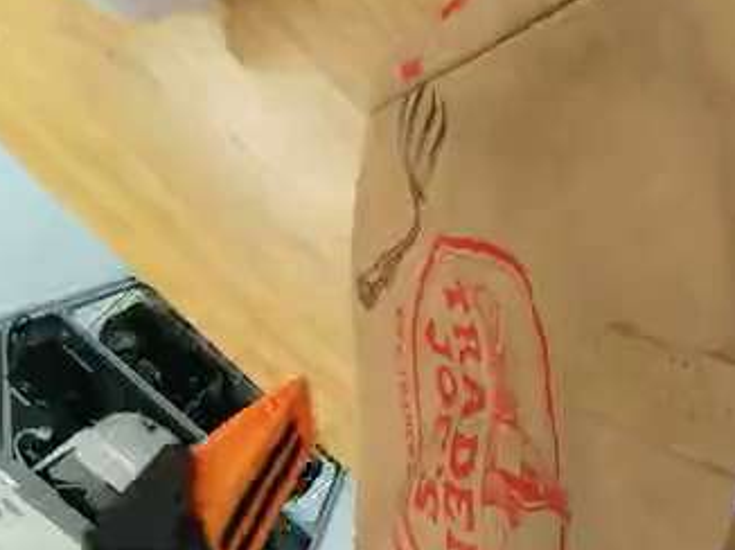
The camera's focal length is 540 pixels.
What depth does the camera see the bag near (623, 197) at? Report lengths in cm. 11.1 centimeters
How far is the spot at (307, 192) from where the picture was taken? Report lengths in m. 0.409 meters
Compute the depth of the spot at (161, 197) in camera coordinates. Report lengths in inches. 16.8 inches
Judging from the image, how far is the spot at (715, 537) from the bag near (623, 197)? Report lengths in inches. 3.1 inches
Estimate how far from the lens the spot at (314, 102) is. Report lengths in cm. 39.6 centimeters
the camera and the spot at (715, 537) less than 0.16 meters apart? Yes
